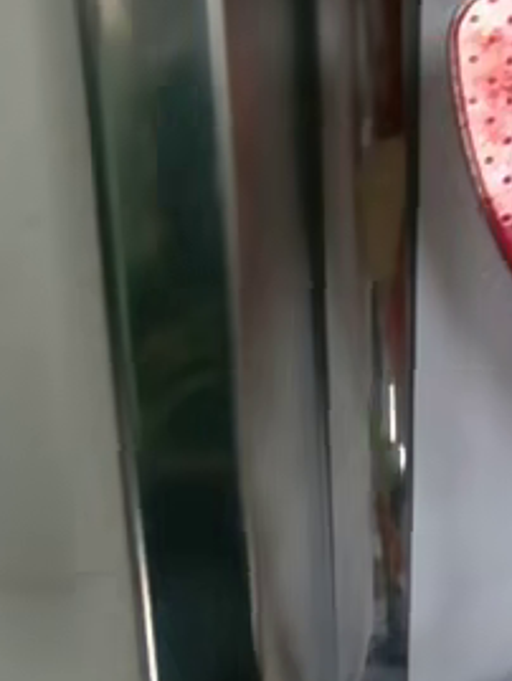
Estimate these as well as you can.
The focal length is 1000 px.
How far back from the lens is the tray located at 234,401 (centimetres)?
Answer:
It's 8.2cm away.
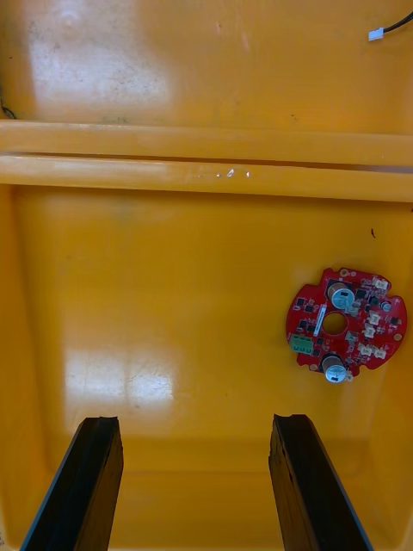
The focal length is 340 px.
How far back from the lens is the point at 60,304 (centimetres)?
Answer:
It's 26.5cm away.
